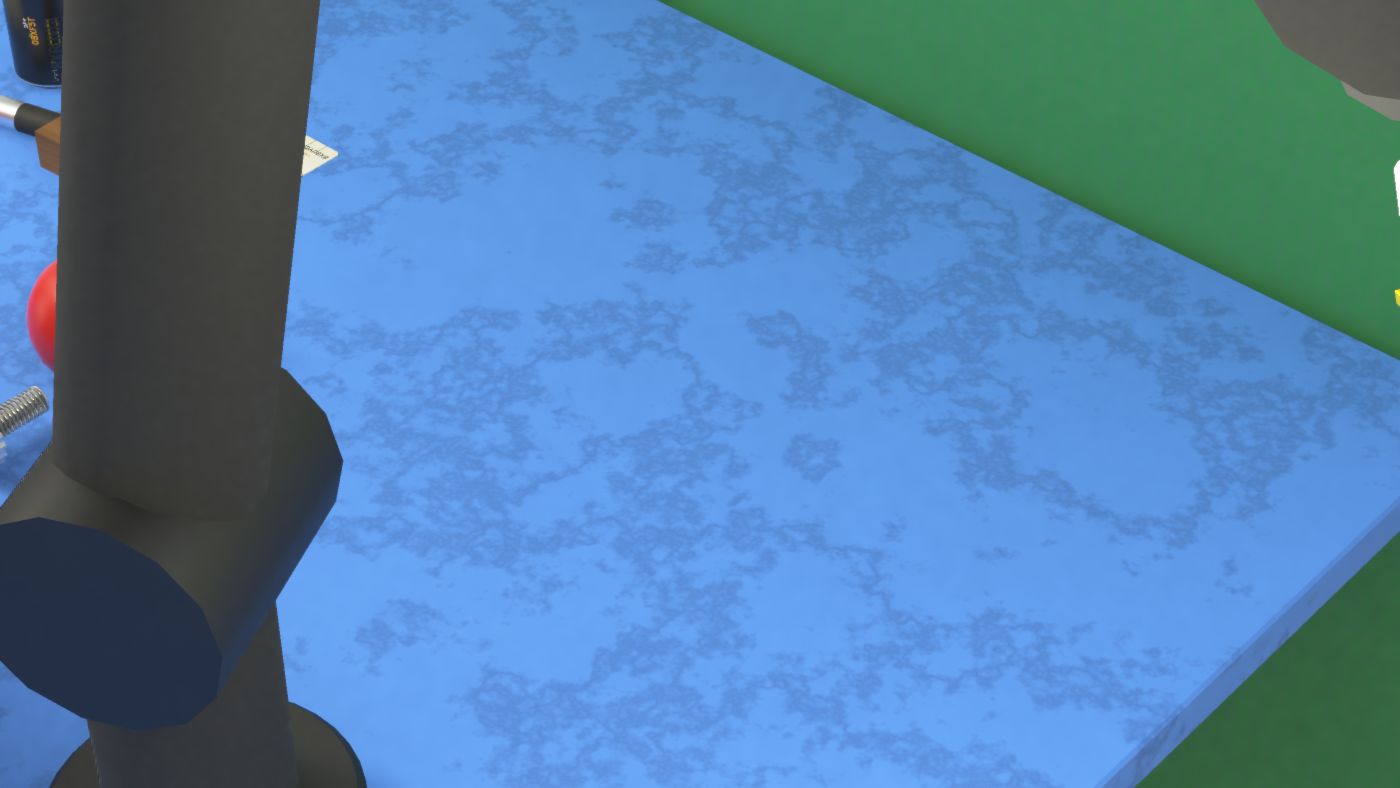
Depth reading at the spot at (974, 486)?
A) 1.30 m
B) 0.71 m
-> A
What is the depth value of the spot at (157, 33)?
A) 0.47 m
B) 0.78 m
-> B
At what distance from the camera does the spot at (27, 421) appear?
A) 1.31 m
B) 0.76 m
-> A
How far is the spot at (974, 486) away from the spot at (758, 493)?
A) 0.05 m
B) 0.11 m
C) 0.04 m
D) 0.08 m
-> B
